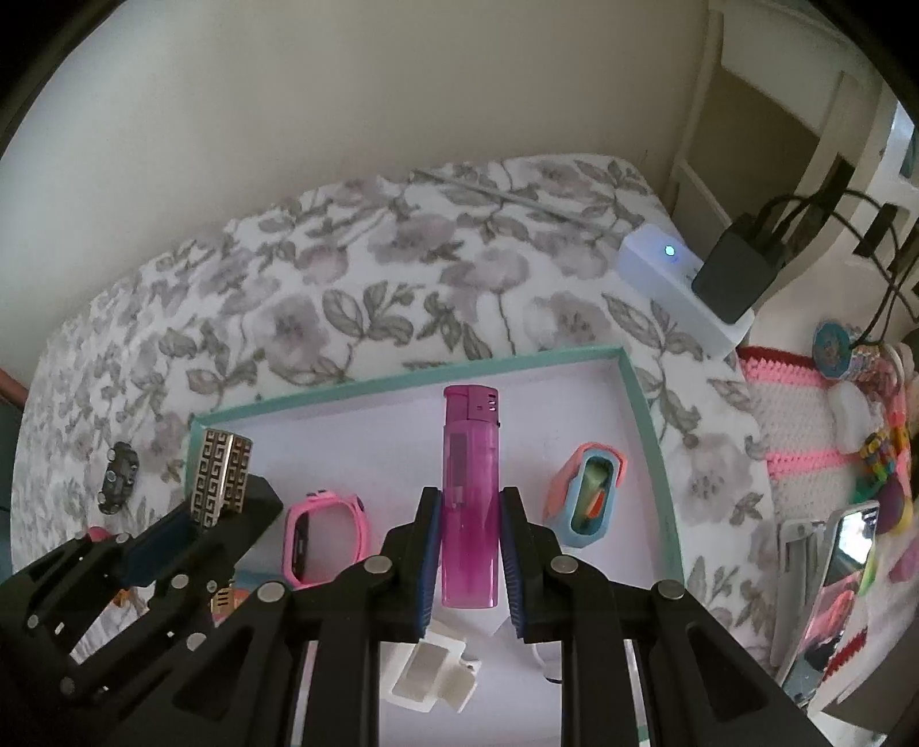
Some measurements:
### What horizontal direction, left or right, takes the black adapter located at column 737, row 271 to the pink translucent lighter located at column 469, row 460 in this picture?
Left

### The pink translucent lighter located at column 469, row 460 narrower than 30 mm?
Yes

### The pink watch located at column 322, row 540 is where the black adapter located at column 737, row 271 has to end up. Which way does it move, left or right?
Left

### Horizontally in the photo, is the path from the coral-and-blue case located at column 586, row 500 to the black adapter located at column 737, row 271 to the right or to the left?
Right

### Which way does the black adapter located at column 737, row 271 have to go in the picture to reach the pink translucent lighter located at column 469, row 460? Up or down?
Down

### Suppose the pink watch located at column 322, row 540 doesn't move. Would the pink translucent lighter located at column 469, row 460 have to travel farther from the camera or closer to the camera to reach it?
Farther

